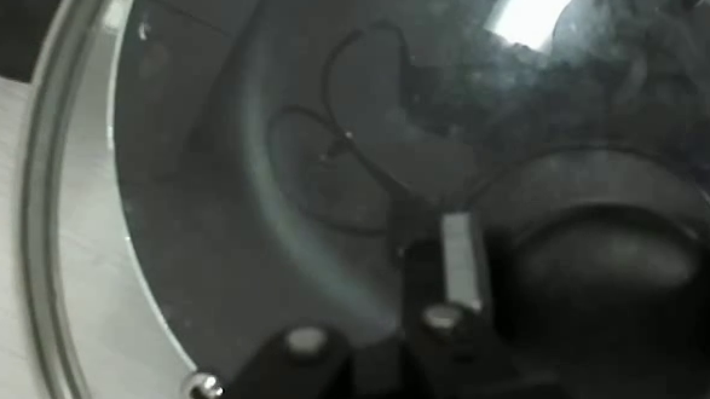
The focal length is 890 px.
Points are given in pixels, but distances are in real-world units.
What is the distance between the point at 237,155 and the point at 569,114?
0.255ft

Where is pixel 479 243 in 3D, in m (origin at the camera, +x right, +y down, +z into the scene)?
(0.022, 0.008, 0.151)

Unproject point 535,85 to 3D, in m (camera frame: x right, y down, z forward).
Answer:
(0.041, -0.026, 0.199)

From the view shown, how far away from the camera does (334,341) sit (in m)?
0.120

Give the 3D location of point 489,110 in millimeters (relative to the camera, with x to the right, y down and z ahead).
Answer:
(31, -20, 202)

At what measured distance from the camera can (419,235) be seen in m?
0.208

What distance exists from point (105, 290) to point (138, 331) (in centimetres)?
2.3

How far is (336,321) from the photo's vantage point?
211 millimetres

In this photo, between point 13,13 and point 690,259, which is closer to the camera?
point 690,259

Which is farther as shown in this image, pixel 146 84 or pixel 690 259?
pixel 146 84

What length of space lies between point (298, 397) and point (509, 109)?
0.110m

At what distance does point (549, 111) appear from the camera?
200 millimetres

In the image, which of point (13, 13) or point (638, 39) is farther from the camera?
point (13, 13)

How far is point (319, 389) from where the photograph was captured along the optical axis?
0.111 meters

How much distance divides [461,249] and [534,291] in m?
0.020

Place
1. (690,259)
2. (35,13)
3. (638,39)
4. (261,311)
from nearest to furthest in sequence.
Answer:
(690,259)
(638,39)
(261,311)
(35,13)

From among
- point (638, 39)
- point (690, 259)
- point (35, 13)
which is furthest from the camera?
point (35, 13)

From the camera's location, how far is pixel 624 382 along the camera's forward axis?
0.158 meters

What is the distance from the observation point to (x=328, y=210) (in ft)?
0.690

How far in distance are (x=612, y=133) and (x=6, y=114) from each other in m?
0.283

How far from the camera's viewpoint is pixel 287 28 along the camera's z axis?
205 mm

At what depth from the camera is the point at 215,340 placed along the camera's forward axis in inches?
8.58
